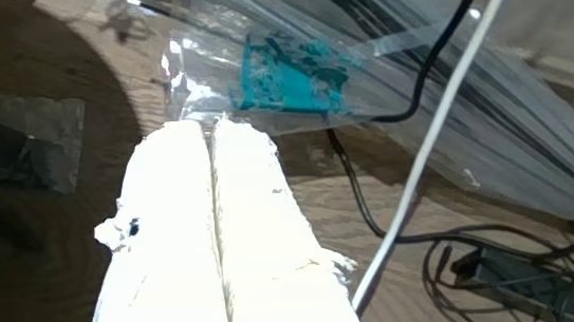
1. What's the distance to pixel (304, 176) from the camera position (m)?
0.707 m
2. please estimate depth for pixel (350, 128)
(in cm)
73.4 cm
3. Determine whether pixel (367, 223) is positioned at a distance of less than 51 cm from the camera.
no
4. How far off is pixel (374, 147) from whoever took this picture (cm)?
72.7 cm
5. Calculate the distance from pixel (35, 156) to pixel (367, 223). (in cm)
34.3 cm
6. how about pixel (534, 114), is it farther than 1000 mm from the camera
no
